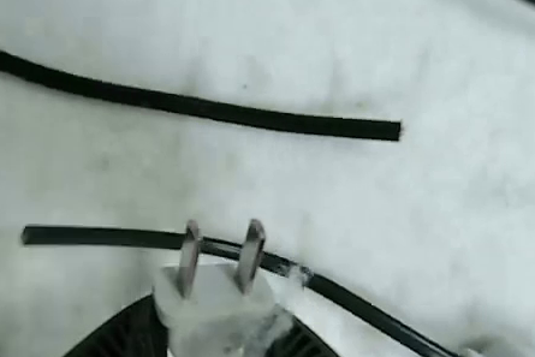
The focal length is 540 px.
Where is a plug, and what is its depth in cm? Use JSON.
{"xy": [219, 310], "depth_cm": 11.8}
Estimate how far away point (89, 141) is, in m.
0.140
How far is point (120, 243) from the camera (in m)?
0.148
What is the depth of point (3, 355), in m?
0.163
